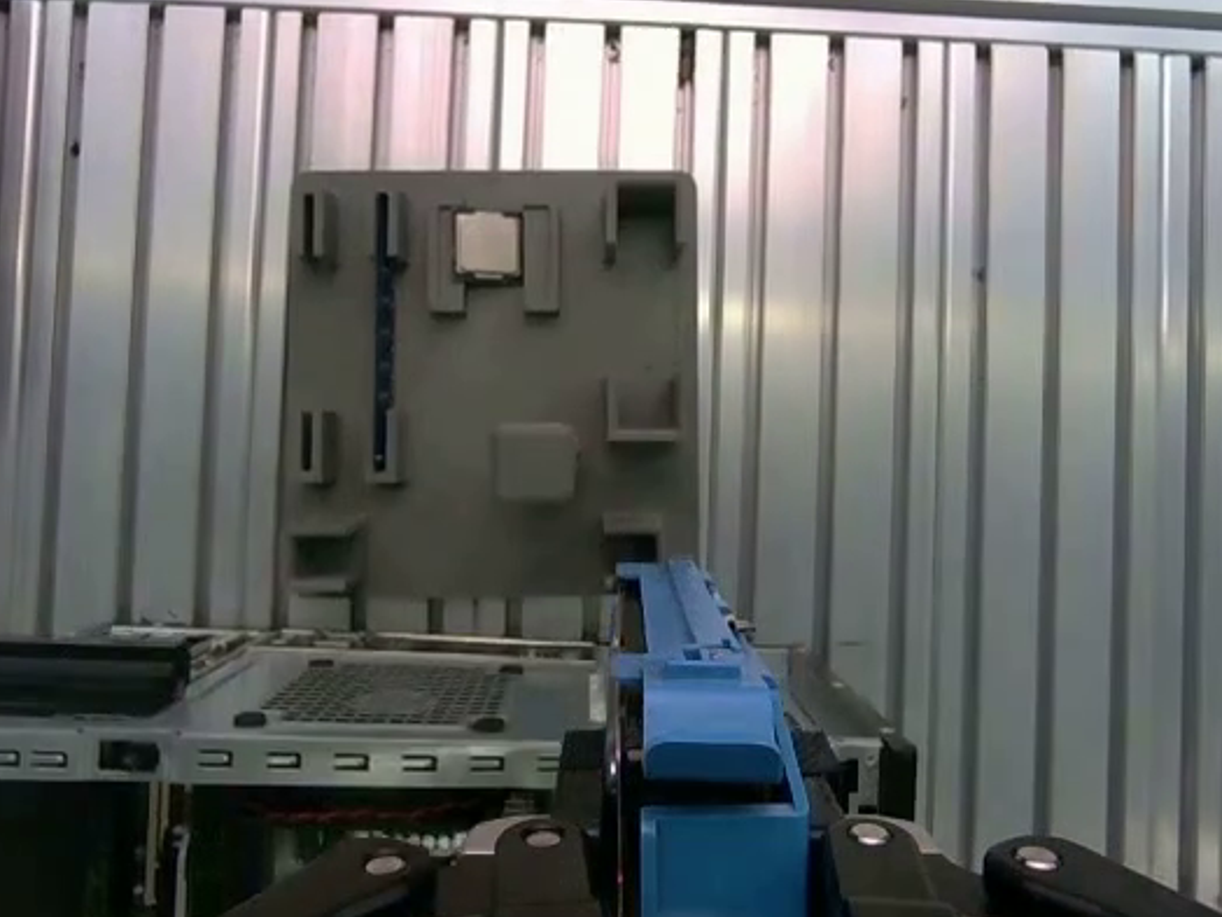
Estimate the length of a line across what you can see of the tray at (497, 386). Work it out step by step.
True size ~ 23.5 cm
Edges: (488, 173), (488, 633)
Size in pixels = 633 - 173 = 460 px
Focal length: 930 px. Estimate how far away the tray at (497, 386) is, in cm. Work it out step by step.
Distance from the camera = focal length * true size / size in pixels = 930 * 23.5 / 460 = 47.5 cm
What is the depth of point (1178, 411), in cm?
49.3
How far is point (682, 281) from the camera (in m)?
0.479
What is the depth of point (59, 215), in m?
0.478
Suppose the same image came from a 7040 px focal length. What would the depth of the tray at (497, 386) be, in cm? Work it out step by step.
Distance from the camera = focal length * true size / size in pixels = 7040 * 23.5 / 460 = 359.7 cm
